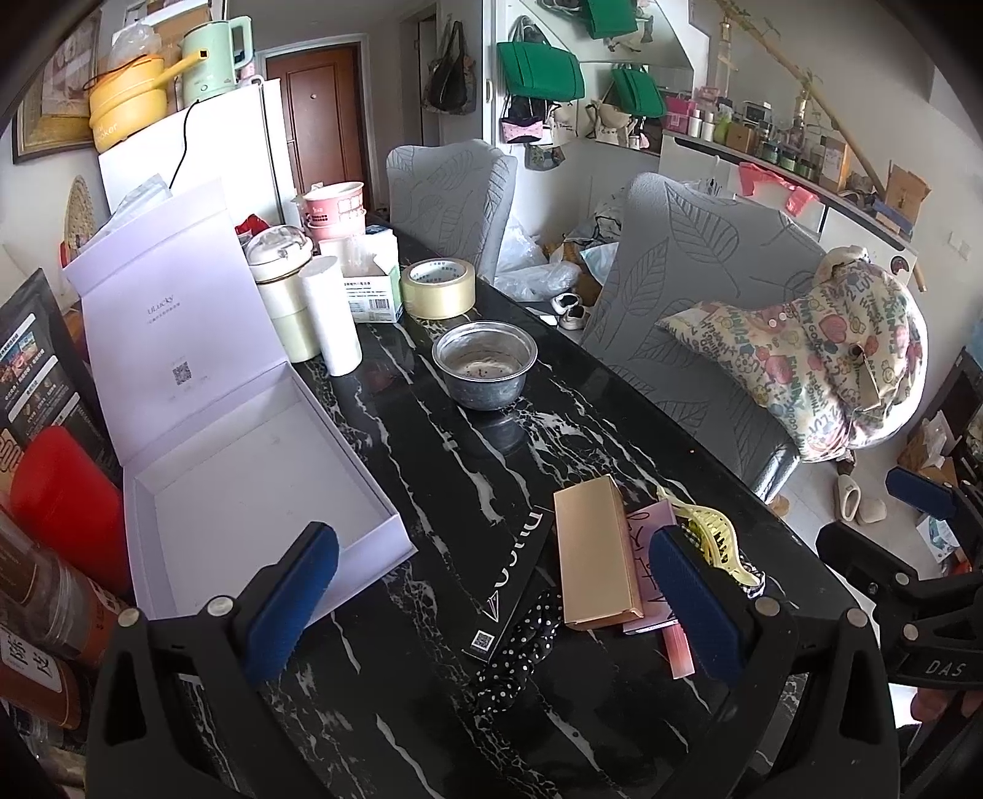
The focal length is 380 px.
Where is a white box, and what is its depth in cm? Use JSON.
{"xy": [230, 456], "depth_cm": 32.2}
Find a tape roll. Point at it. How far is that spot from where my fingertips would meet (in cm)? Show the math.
Where the fingertips would meet: pixel (488, 514), depth ≈ 13.1 cm
Tape roll: pixel (438, 287), depth ≈ 46.0 cm
Ahead = object depth − fingertip depth = 46.0 − 13.1 = 32.9 cm
Right of the fingertips ≈ -6.5 cm
Down from the fingertips ≈ -19.9 cm
Total distance = √(ahead² + right² + down²) = √(32.9² + (-6.5)² + (-19.9)²) = 39.0 cm
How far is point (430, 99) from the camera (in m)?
1.577
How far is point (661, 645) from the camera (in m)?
0.213
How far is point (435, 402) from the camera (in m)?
0.382
